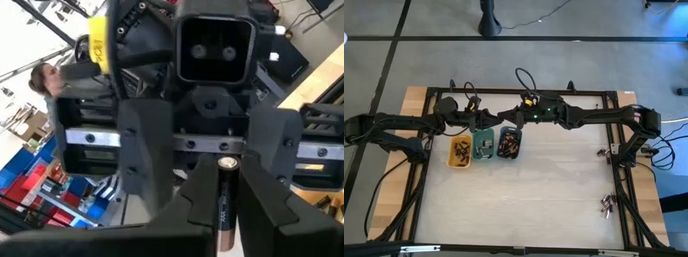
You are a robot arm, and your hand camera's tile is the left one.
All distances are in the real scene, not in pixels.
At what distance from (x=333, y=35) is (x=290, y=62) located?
0.47 m

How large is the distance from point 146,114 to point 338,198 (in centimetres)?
33.0

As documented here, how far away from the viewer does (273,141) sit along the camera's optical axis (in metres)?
0.15

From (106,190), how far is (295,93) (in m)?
3.60

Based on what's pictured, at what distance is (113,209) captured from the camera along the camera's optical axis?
377.0 centimetres

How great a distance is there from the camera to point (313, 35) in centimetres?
251.9

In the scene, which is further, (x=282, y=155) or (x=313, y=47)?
(x=313, y=47)

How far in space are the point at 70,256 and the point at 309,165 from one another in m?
0.17

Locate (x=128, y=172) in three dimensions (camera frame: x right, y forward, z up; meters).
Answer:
(-0.024, 0.165, -0.025)

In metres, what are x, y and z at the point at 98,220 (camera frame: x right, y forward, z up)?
(-0.911, 3.742, -1.168)

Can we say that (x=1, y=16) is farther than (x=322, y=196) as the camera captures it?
Yes

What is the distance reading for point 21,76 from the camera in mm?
4401

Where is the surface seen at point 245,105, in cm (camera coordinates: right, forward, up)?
(4.5, 16.7, 1.4)

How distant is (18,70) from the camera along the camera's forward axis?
439.2 centimetres

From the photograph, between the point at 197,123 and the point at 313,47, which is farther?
the point at 313,47

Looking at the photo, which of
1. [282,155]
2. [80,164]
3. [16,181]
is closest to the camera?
[282,155]

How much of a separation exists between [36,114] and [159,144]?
4746 millimetres

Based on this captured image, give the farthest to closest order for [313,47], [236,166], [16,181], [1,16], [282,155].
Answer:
[1,16]
[16,181]
[313,47]
[282,155]
[236,166]

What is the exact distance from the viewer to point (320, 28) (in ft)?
8.18

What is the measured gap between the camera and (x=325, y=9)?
2.53 meters

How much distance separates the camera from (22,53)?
4364 millimetres

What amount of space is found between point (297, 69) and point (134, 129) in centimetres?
236.6

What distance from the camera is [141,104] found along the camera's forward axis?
0.490 feet
